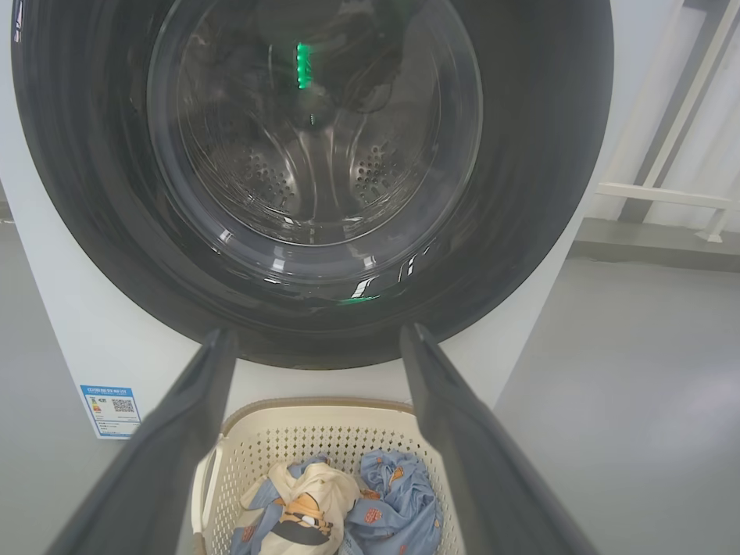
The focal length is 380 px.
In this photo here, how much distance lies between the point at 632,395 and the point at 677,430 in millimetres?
95

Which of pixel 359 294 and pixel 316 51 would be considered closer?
pixel 316 51

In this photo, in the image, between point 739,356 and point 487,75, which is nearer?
point 487,75

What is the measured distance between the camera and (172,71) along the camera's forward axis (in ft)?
1.056

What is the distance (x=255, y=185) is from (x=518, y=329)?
37.3 cm

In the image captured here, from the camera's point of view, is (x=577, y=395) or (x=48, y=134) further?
(x=577, y=395)

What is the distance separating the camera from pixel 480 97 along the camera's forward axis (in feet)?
1.131

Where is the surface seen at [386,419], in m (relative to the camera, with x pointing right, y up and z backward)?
(0.022, -0.198, -0.530)

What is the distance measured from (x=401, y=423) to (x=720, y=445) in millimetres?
675

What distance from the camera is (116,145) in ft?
1.052

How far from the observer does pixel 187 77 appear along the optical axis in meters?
0.332

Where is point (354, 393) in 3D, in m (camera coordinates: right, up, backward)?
(-0.022, -0.163, -0.531)

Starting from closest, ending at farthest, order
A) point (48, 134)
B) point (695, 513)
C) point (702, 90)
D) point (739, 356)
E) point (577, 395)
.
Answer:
point (48, 134), point (695, 513), point (577, 395), point (739, 356), point (702, 90)

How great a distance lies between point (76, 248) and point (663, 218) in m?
2.015

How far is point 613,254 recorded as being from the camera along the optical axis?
1445mm

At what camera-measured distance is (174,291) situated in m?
0.379

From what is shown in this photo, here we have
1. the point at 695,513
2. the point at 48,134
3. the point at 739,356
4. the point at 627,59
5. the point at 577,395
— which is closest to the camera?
the point at 48,134

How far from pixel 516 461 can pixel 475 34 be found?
341 mm

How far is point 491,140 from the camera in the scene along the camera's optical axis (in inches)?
14.18

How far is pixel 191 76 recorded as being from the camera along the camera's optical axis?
1.097 ft

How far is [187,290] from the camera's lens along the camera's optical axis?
383 mm

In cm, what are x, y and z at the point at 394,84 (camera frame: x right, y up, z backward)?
(2.2, 18.1, -37.2)

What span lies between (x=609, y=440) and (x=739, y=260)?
1284mm
